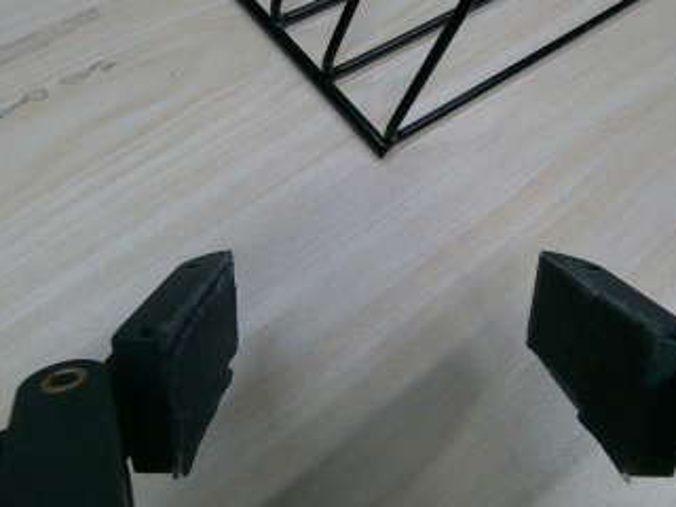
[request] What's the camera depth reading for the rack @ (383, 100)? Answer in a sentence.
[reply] The rack @ (383, 100) appears at a camera distance of 0.156 metres.
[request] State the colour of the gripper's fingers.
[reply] The gripper's fingers are black.
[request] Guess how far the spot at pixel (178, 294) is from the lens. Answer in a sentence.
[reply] In this image, the depth of the spot at pixel (178, 294) is roughly 0.076 metres.
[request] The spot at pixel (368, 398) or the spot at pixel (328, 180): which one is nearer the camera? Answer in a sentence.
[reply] Weighing the spot at pixel (368, 398) against the spot at pixel (328, 180) for camera distance, the nearer is the spot at pixel (368, 398).
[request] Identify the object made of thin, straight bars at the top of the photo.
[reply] It appears to be part of a wire rack.
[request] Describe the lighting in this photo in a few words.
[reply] Soft and slightly dim, with faint shadows.
